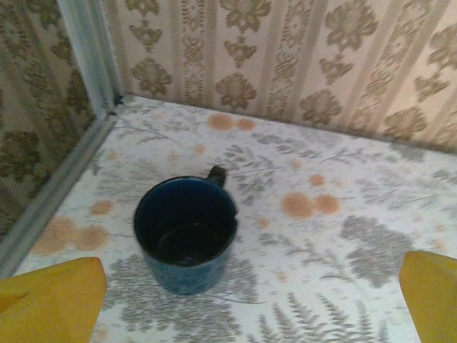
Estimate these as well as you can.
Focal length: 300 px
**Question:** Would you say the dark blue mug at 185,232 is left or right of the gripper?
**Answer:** left

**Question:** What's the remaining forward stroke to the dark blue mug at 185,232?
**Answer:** about 191 millimetres

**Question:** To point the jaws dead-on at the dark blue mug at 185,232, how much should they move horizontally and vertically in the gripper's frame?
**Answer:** left: 70 millimetres, down: 144 millimetres

